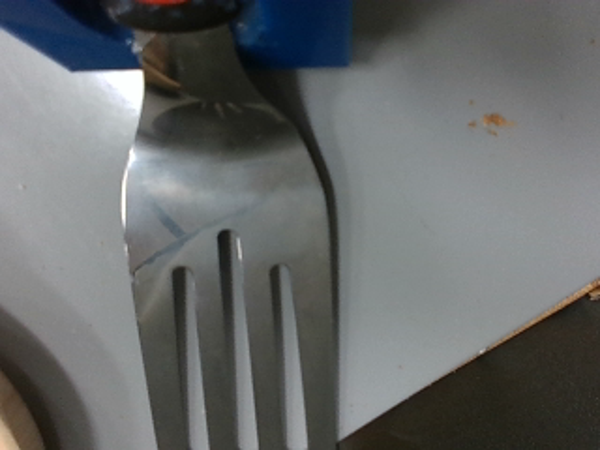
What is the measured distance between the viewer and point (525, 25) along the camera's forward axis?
4.22 inches

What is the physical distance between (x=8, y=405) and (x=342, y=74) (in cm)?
9.6

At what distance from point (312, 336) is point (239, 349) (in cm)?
1.7

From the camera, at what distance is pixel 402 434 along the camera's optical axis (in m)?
0.381

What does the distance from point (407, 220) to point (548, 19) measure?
4.6 centimetres

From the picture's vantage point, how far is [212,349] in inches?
4.99

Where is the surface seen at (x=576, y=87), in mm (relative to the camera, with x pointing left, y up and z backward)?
(-51, 26, -110)

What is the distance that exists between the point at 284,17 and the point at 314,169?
1.51 inches

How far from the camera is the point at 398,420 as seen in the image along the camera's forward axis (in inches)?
15.52

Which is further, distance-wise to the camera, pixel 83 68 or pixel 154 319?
pixel 154 319

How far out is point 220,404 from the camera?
131 mm

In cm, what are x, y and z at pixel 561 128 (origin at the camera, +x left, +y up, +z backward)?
(-4.9, 1.8, -11.3)

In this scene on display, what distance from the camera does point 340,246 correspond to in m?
0.121

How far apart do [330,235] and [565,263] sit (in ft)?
0.161

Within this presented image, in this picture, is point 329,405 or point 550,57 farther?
point 329,405

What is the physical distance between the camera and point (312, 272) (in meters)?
0.119

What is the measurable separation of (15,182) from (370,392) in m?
0.089

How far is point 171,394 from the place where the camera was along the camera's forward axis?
130 mm

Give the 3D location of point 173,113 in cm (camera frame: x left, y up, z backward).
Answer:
(2.5, 2.0, -10.6)

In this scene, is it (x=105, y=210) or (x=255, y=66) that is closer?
(x=255, y=66)

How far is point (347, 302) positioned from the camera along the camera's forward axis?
0.125 m
